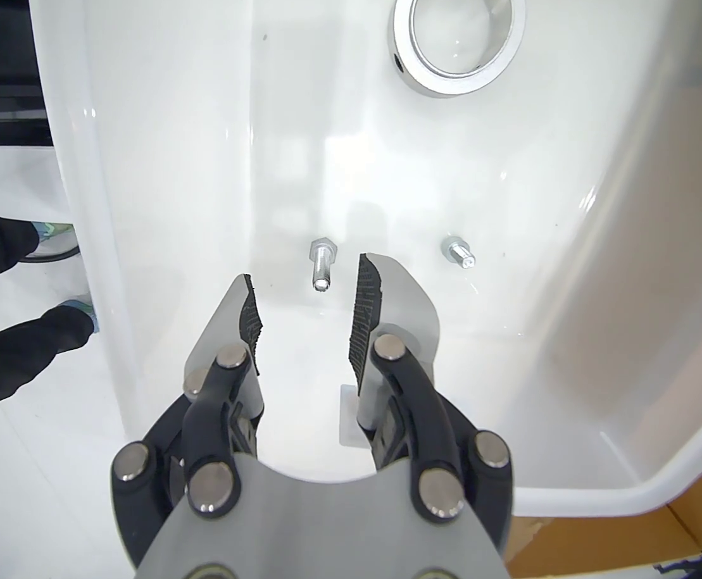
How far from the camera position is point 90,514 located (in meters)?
1.638

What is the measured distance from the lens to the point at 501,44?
0.367 ft

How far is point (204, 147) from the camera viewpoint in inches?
5.34

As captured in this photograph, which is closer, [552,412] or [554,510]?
[554,510]

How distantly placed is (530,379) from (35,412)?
1.966 metres

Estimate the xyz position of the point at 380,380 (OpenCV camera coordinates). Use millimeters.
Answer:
(7, 25, 84)

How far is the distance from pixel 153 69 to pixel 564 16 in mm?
174

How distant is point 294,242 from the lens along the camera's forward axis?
160 millimetres

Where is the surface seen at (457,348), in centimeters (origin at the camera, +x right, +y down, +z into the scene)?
(6.6, 3.8, 19.9)

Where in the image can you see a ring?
(406, 42)

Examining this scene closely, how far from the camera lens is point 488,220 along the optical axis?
0.157 metres

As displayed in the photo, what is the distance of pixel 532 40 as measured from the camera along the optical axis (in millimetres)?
120

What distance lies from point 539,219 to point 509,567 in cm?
25.4

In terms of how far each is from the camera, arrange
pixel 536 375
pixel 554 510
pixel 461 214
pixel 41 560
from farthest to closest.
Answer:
pixel 41 560
pixel 536 375
pixel 461 214
pixel 554 510

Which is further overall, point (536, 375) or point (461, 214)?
point (536, 375)

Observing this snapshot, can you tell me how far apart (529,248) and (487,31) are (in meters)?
0.103

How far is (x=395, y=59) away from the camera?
4.80 inches

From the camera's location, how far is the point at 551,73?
0.126m
